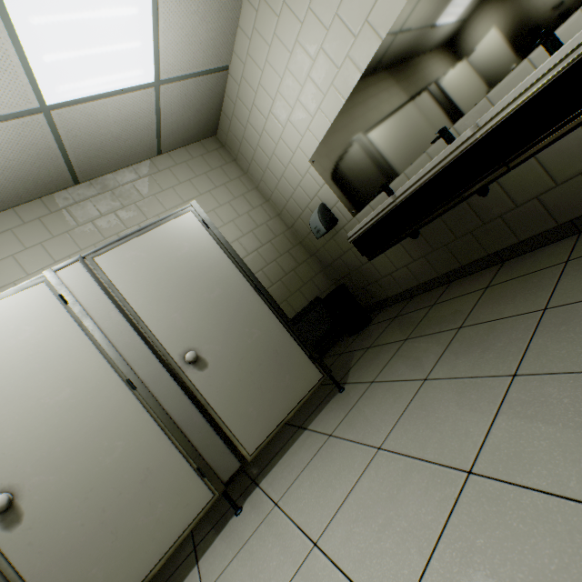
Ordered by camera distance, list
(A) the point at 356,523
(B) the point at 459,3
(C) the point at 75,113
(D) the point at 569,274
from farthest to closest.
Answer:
(C) the point at 75,113 > (B) the point at 459,3 > (D) the point at 569,274 > (A) the point at 356,523

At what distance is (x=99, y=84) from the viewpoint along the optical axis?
2473 mm

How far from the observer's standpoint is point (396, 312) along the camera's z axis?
10.5 ft

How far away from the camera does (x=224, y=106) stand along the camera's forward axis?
3699mm

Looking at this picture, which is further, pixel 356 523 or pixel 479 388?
pixel 479 388

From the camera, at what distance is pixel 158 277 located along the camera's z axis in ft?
6.89

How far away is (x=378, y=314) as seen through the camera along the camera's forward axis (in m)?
3.61

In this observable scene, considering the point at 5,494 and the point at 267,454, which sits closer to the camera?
the point at 5,494

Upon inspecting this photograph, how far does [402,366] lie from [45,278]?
2415 mm

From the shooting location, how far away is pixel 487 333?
5.50ft

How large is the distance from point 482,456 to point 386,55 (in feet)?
8.51

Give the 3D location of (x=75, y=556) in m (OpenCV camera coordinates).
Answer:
(-1.07, 1.31, 1.44)

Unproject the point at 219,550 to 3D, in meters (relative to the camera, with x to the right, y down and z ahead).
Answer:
(-0.41, 1.48, 1.66)

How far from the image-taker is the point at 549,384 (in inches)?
43.9

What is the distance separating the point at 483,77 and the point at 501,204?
852 millimetres

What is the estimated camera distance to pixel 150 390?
1.87 m

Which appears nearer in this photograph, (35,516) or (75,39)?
(35,516)

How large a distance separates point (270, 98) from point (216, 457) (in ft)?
11.1

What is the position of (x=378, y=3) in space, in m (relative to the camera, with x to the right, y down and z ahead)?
(0.61, -2.00, 2.02)

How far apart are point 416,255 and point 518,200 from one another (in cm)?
97

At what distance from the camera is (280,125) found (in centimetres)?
323

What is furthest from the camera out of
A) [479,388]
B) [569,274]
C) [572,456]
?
[569,274]

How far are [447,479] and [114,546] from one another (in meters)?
1.69
